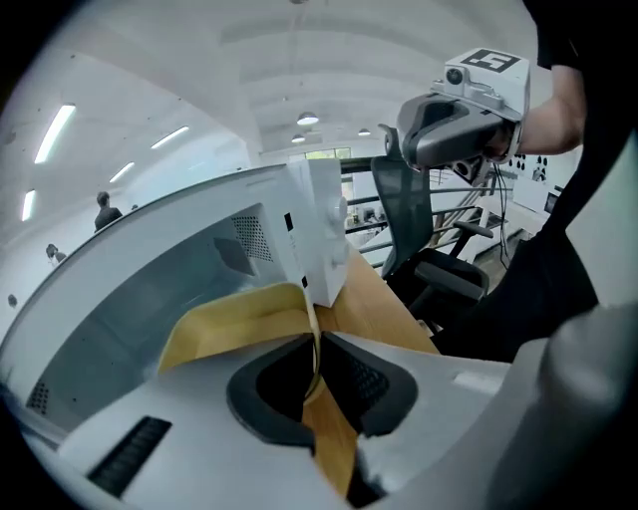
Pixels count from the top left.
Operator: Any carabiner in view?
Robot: No
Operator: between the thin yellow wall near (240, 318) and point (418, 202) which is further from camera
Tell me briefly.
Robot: Point (418, 202), by depth.
